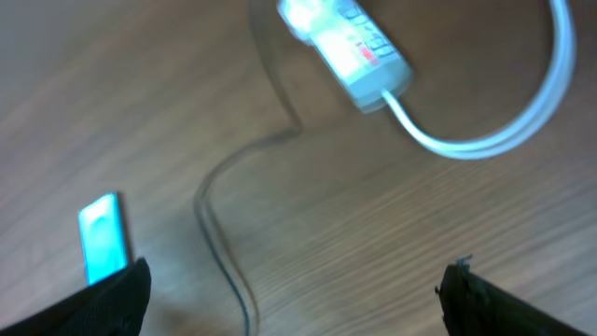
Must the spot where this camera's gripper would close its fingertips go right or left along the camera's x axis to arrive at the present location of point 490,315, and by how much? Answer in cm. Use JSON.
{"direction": "right", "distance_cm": 4.7}

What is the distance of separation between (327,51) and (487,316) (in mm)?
324

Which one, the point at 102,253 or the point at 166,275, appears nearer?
the point at 166,275

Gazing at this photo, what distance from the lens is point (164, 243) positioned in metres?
0.382

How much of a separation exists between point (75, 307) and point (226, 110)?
1.179 ft

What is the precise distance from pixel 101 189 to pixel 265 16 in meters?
0.348

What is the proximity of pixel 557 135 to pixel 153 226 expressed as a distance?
45.2cm

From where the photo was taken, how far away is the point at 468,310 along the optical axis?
0.262 ft

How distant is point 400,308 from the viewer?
0.275 meters

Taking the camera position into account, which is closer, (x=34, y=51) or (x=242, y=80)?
(x=242, y=80)

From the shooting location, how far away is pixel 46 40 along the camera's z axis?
516mm

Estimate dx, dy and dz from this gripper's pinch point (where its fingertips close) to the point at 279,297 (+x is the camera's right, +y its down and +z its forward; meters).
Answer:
(-0.017, 0.101, 0.220)

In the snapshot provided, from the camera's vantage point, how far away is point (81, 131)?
0.496 m

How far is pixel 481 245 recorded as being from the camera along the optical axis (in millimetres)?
267

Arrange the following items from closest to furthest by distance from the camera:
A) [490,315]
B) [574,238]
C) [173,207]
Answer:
[490,315] → [574,238] → [173,207]

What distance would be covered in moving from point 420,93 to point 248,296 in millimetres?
285

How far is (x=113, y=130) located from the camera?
470 millimetres

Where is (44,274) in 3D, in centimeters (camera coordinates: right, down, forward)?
(-36.8, 15.7, 43.8)

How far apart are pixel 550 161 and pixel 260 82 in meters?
0.321

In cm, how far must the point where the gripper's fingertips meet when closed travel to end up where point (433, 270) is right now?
22.7

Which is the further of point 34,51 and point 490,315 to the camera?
point 34,51

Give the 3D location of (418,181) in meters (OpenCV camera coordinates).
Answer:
(0.122, 0.014, 0.299)

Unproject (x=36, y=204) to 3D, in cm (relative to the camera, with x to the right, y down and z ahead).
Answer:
(-41.9, 6.1, 48.5)

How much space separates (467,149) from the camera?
288 millimetres

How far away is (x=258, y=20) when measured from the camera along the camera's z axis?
0.429m

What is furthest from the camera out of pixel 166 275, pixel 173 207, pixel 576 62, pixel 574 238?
pixel 173 207

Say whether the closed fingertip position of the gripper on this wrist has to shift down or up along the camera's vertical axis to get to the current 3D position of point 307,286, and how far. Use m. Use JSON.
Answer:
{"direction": "down", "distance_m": 0.087}
